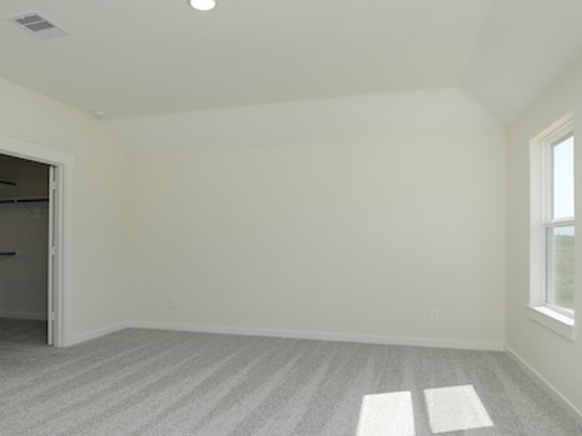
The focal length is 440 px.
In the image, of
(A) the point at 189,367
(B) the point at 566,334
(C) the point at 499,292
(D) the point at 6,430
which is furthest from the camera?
(C) the point at 499,292

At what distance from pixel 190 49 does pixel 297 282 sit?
2.89 metres

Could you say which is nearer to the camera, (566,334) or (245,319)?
(566,334)

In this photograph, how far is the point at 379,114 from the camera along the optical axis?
4752 millimetres

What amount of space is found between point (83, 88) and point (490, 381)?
4.43 metres

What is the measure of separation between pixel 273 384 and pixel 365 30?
2704 mm

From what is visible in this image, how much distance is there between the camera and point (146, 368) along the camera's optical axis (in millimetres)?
3803

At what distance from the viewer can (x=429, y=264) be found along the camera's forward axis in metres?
4.89

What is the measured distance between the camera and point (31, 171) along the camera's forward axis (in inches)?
246

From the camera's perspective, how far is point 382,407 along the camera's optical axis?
3.02 m

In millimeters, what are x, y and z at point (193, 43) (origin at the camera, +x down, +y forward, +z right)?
(-1279, 3286, -724)

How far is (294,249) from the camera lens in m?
5.27

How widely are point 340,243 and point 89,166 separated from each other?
9.93 feet

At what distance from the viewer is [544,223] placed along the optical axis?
3834 millimetres

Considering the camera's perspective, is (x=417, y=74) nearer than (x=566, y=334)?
No

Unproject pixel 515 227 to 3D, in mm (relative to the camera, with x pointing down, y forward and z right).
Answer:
(101, 4369, 2117)

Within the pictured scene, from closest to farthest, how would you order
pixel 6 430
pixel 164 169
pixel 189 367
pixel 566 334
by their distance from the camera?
pixel 6 430 < pixel 566 334 < pixel 189 367 < pixel 164 169

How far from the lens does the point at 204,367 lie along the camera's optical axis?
3.90 m

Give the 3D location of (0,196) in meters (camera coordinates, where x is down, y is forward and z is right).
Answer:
(-0.32, 6.30, -4.31)

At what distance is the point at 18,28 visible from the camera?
299cm

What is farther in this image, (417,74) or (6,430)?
(417,74)

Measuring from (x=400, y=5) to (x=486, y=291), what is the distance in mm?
3150

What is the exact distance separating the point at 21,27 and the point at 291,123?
275 centimetres
